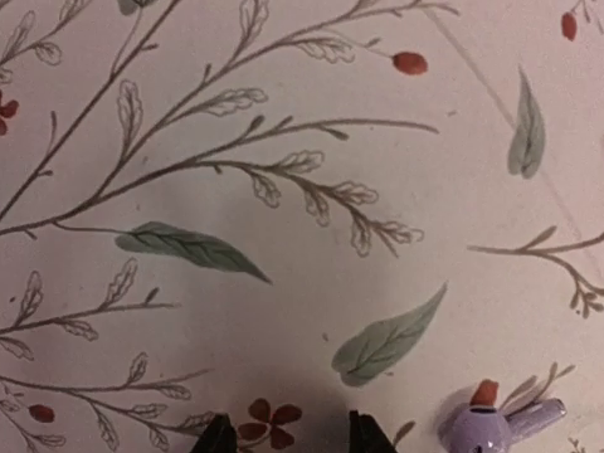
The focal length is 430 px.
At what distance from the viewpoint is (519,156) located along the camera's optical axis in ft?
0.30

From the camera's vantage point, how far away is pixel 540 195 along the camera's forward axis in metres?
0.09

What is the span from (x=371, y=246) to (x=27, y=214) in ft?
0.27

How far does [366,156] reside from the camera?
9.2cm

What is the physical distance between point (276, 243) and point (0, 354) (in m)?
0.08

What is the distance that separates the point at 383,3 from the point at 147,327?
0.304 ft

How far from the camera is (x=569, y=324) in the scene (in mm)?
97

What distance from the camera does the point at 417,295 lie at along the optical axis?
95mm

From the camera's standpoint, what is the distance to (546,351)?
3.84 inches

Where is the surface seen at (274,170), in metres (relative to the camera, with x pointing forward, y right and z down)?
(0.091, -0.006, -0.012)

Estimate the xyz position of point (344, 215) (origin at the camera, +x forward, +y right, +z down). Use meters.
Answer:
(0.093, 0.009, -0.002)

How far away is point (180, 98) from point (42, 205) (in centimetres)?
4.2

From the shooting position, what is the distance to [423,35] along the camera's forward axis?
9.0cm

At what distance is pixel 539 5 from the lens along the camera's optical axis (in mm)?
90

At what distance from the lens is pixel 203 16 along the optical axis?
88 millimetres

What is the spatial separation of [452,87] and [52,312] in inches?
4.31

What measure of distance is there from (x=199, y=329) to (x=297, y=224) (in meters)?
0.03

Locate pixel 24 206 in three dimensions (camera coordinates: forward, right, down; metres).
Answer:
(0.090, -0.067, -0.004)
